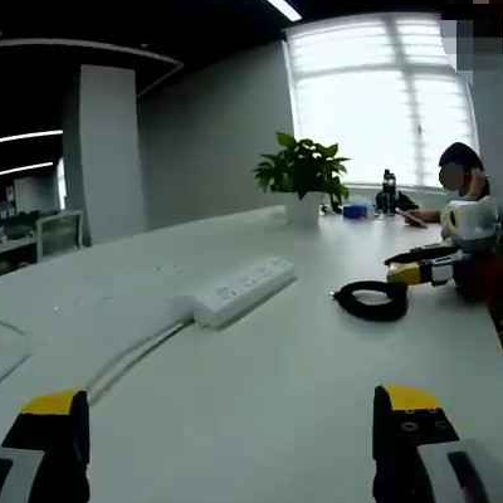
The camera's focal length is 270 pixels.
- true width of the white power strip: 2.1 inches
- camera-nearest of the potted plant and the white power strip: The white power strip
